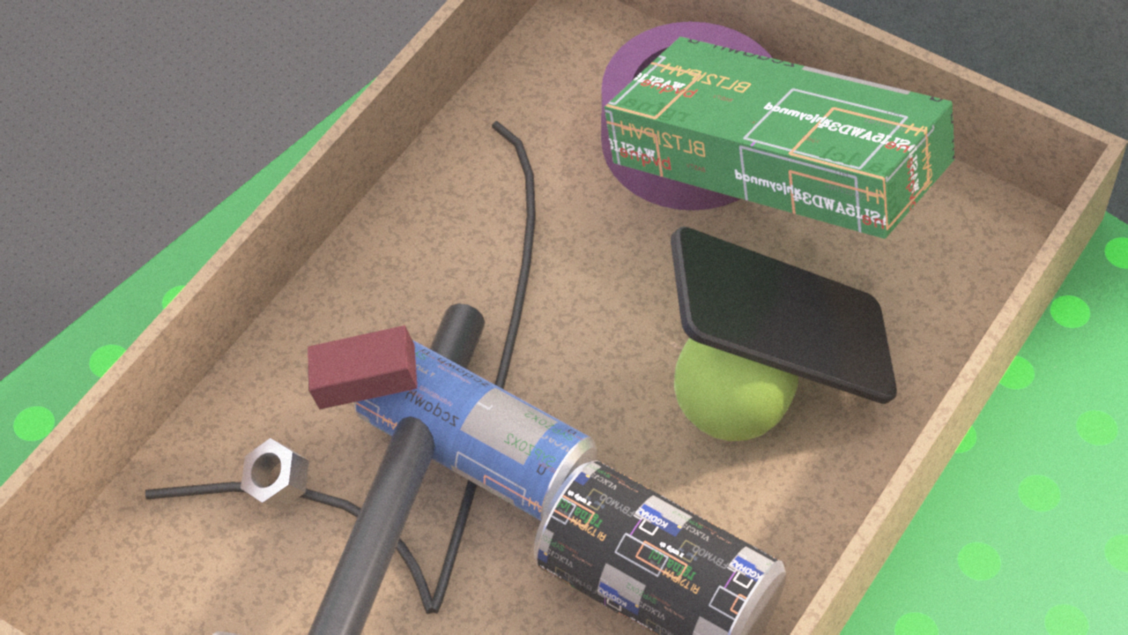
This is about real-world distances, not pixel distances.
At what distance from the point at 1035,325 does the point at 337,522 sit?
1.398ft

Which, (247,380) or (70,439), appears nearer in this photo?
(70,439)

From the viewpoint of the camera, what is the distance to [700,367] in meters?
1.17

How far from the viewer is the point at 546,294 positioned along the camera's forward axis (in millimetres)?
1280

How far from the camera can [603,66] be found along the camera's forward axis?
1.38 meters

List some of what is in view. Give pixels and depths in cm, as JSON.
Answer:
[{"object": "phone", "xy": [782, 316], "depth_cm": 118.1}, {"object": "nut", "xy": [263, 469], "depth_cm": 119.7}]

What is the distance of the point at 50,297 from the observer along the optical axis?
2.30 metres

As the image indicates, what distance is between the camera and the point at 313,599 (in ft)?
3.83

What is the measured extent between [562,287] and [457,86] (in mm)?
170

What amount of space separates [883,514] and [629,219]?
0.946 ft

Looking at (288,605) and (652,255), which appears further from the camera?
(652,255)

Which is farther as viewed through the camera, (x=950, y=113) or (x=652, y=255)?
(x=652, y=255)

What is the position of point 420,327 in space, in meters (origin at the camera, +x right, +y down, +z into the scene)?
(-0.085, 0.006, 1.268)

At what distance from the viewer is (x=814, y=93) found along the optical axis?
122.1 centimetres

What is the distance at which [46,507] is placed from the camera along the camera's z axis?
115.9cm

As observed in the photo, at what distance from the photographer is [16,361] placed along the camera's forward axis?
225.4 cm

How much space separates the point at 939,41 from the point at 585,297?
57.1 cm

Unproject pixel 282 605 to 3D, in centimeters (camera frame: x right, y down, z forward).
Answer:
(-15.3, 15.7, 116.4)
